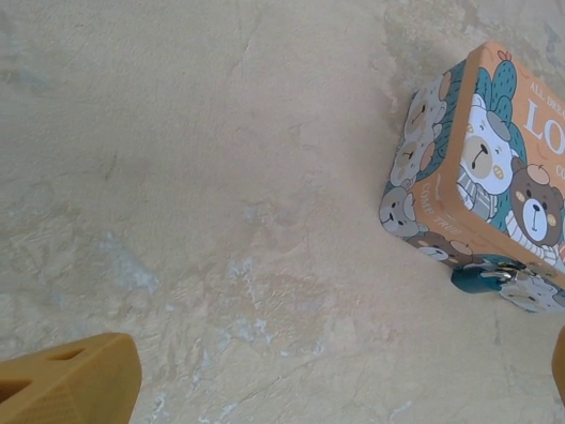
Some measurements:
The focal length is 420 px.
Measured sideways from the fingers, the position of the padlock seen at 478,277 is nine centimetres to the right.
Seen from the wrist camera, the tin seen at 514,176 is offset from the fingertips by ten centimetres to the right.
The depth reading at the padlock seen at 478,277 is twenty-eight centimetres.
